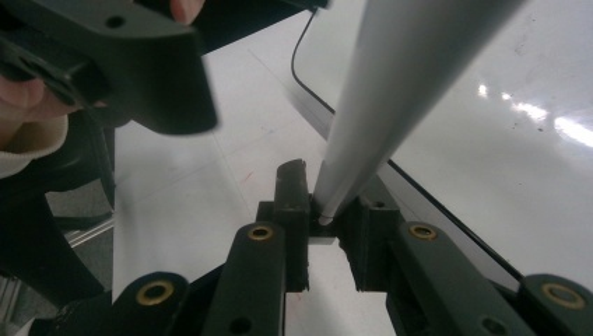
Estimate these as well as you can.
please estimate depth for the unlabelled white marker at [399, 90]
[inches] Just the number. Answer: 1.6
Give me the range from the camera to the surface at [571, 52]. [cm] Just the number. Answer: 12.6
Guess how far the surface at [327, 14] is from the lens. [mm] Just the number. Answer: 263
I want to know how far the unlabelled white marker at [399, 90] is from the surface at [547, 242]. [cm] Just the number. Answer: 12.2
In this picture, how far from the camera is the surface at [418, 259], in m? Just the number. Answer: 0.062
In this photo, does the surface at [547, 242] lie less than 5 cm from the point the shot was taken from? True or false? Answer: false
